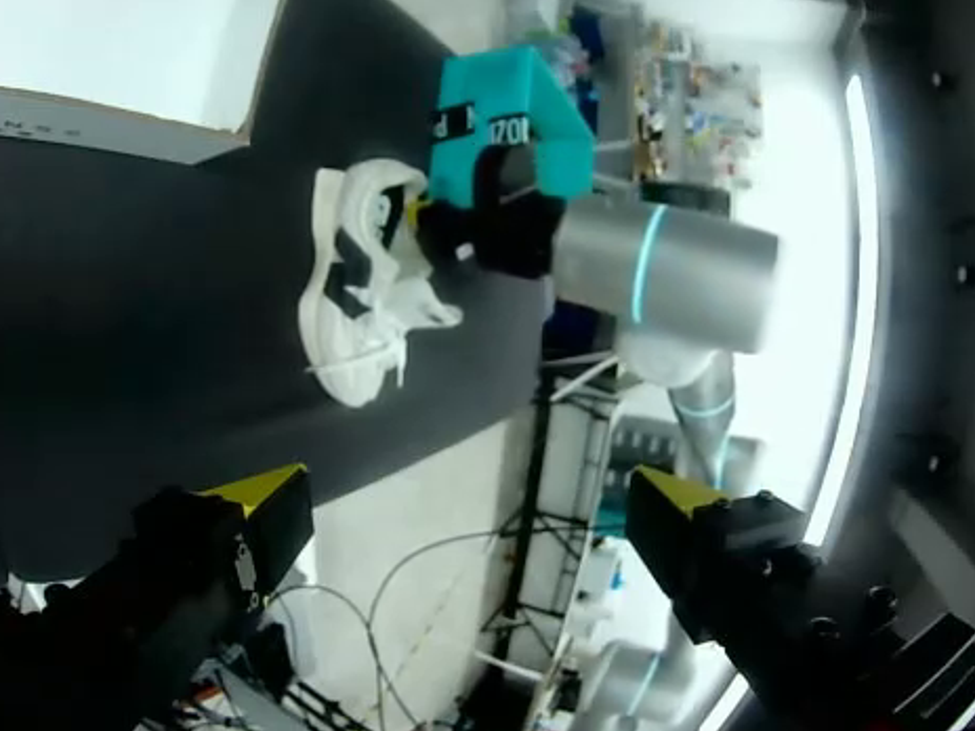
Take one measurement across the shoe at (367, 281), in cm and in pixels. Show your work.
Real size ≈ 14.8 cm
Endpoints: (302, 298), (430, 265)
Size in the image = √((430 - 302)² + (298 - 265)²) = 132 px
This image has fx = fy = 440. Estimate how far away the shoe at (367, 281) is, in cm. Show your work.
Distance from the camera = focal length · real size / size in the image = 440 · 14.8 / 132 = 49.3 cm
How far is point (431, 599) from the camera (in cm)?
229.5
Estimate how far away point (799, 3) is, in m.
2.045
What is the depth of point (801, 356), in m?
2.572
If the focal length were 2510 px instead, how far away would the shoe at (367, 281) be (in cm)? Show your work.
Distance from the camera = focal length · real size / size in the image = 2510 · 14.8 / 132 = 281.4 cm
